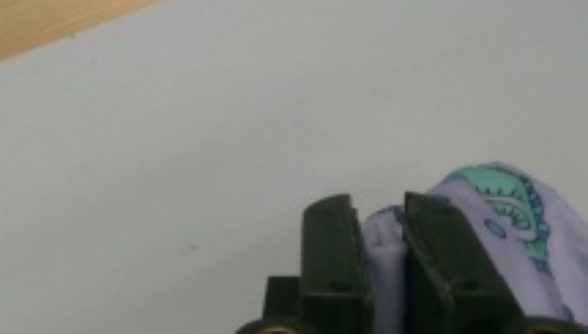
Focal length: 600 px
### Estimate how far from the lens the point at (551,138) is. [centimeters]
33.3 centimeters

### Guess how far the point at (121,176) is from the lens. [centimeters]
29.8 centimeters

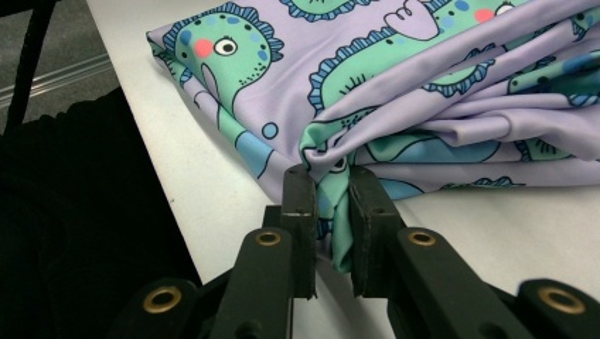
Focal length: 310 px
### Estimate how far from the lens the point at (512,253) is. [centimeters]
11.9 centimeters

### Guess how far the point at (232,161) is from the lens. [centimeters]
13.0 centimeters

